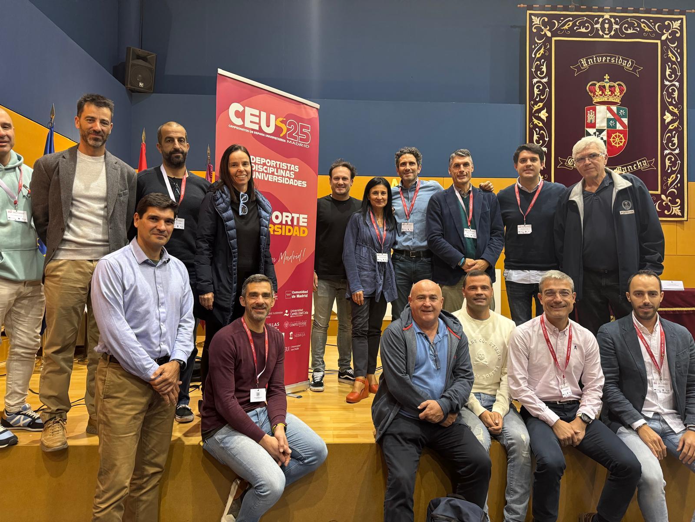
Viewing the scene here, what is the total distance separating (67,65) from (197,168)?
6.25 feet

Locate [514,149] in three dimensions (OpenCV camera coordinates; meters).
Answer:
(2.18, -1.45, 6.71)

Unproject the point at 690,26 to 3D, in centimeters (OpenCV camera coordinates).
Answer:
(469, -320, 703)

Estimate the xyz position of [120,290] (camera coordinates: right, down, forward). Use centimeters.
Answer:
(-97, 13, 219)

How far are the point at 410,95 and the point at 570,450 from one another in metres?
5.37

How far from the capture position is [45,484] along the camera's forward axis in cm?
258

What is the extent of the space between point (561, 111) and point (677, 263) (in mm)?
2506

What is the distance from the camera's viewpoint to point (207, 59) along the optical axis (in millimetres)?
6906

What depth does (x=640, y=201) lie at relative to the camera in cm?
320

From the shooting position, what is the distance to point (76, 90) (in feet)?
17.7

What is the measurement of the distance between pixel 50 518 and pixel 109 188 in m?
1.69

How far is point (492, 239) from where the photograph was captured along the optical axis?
11.5 feet

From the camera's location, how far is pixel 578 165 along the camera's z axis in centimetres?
335

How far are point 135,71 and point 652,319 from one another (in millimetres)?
6265

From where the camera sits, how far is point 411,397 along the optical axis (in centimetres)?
256

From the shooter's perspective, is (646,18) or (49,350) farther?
(646,18)

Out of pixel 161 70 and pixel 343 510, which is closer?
pixel 343 510

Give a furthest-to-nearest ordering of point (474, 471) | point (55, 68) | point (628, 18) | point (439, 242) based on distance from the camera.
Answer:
point (628, 18) → point (55, 68) → point (439, 242) → point (474, 471)

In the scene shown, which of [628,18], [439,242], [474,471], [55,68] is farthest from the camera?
[628,18]

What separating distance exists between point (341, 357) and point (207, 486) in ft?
5.50

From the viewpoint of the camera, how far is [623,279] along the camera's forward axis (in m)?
3.10

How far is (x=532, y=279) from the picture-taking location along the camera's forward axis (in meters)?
3.38

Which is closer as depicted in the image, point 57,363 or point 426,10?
point 57,363
